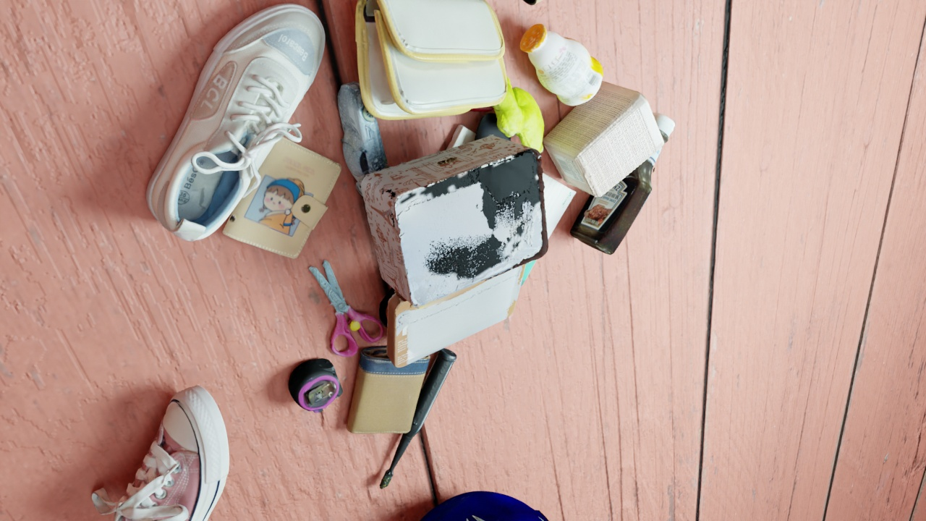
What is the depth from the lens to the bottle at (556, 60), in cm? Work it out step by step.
Opposite edges: (527, 29), (594, 96)
Physical span parallel to the image plane ≈ 11.0 cm
Span in pixels = sqrt((594 - 527)^2 + (96 - 29)^2) = 95 px
Focal length ≈ 660 px
Depth = focal length * physical span / span in pixels = 660 * 11.0 / 95 = 76.4 cm
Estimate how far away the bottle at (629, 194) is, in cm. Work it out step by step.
Opposite edges: (667, 116), (589, 246)
Physical span parallel to the image plane ≈ 20.3 cm
Span in pixels = sqrt((667 - 589)^2 + (246 - 116)^2) = 152 px
Depth = focal length * physical span / span in pixels = 660 * 20.3 / 152 = 88.1 cm
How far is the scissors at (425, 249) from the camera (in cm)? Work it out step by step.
Opposite edges: (379, 265), (492, 228)
Physical span parallel to the image plane ≈ 14.6 cm
Span in pixels = sqrt((492 - 379)^2 + (265 - 228)^2) = 119 px
Depth = focal length * physical span / span in pixels = 660 * 14.6 / 119 = 81.0 cm
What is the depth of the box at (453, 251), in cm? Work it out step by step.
Opposite edges: (442, 150), (472, 335)
Physical span parallel to the image plane ≈ 20.9 cm
Span in pixels = sqrt((472 - 442)^2 + (335 - 150)^2) = 187 px
Depth = focal length * physical span / span in pixels = 660 * 20.9 / 187 = 73.8 cm
